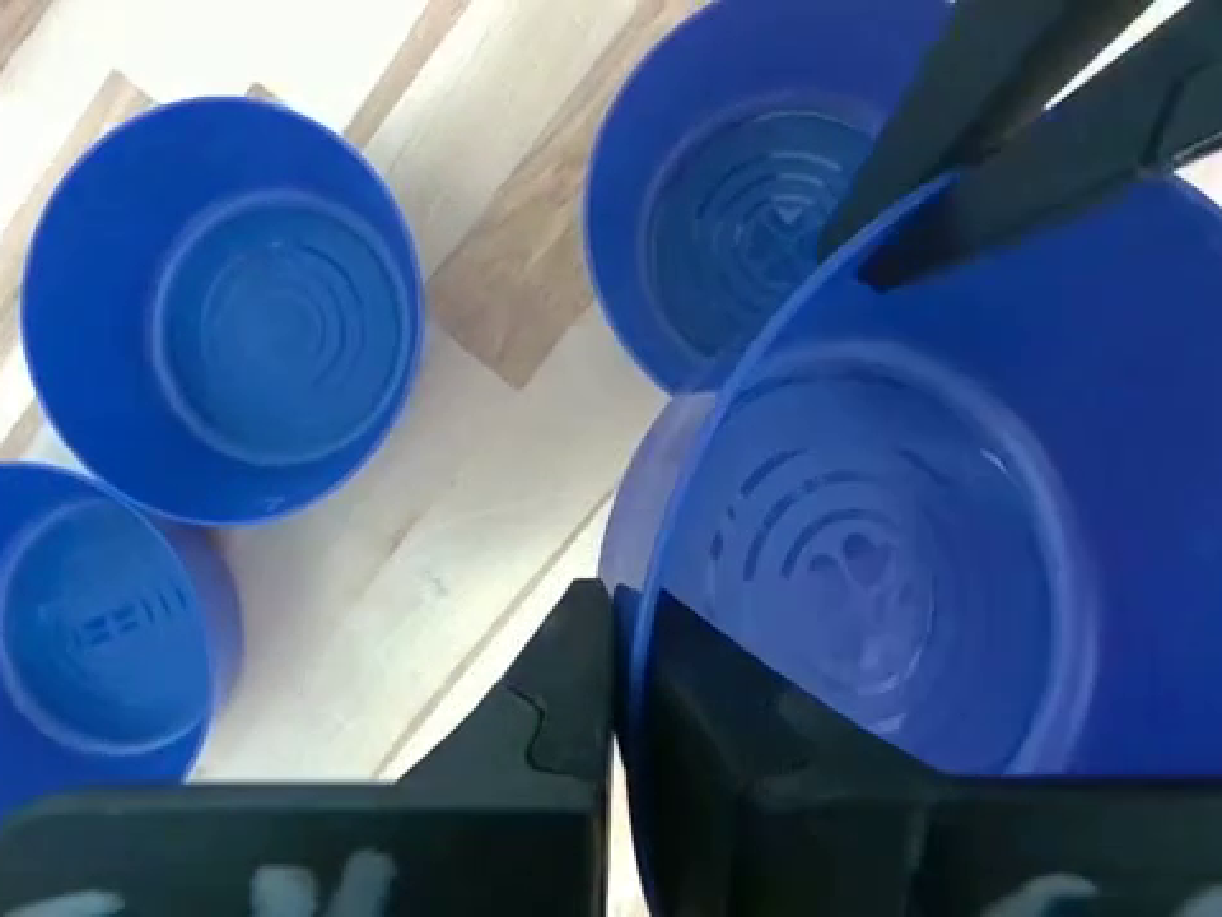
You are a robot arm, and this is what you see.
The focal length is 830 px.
Question: Could you tell me the width of the blue bowl at pixel [222, 319]? (in cm) Round it.
Answer: 11cm wide.

Question: camera to the blue bowl at pixel [222, 319] distance pls
(in cm) Round it.
Answer: Its depth is about 28cm.

